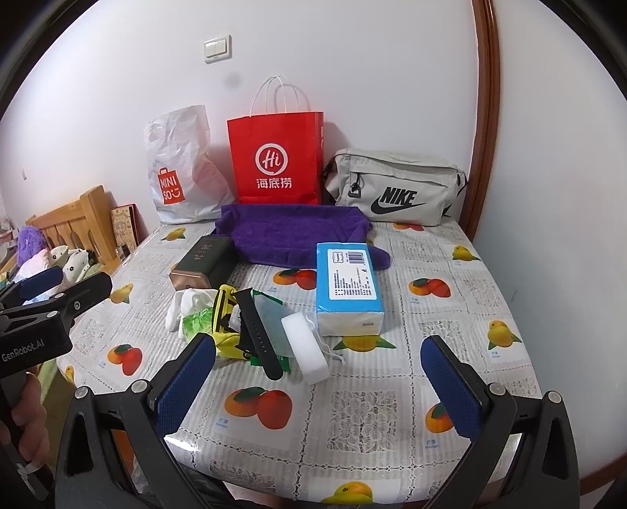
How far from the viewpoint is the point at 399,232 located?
1.885 feet

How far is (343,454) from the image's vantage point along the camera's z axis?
20.1 cm

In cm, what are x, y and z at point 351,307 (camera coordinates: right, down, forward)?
(4.2, 5.4, 30.5)

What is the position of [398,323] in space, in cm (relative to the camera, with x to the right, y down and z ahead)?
(12.4, 8.9, 35.4)

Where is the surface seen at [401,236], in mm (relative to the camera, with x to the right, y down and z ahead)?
(201, -73, 559)

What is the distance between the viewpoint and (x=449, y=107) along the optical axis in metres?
0.526

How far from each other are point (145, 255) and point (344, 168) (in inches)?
22.23

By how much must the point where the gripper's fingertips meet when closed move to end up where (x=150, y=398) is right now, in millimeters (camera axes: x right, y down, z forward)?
(-58, 8, -72)

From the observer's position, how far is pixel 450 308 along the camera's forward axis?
368 mm

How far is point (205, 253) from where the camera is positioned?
0.396 meters

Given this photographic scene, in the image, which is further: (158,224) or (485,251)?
(158,224)

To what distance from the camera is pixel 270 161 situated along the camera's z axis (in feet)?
1.841

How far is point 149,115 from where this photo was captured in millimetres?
567

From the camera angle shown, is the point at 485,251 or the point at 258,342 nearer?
the point at 258,342

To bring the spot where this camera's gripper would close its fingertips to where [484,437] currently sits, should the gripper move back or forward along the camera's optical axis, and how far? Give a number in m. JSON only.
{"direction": "back", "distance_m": 0.087}

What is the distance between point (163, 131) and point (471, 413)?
697 mm

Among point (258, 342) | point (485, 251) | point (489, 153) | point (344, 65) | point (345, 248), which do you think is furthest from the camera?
point (485, 251)

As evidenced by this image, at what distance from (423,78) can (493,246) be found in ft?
1.779

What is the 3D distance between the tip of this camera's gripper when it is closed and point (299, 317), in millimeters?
165

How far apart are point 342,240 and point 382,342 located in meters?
0.266

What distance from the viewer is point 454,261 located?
0.474 metres

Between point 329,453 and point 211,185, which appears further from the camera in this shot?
point 211,185

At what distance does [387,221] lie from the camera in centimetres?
61.2

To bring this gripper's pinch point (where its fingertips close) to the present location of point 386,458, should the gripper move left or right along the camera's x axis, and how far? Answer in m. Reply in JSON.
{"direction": "right", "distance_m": 0.073}

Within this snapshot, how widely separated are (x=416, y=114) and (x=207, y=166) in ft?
1.986

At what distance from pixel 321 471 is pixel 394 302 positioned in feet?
0.933

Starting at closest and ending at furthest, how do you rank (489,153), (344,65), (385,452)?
(385,452)
(344,65)
(489,153)
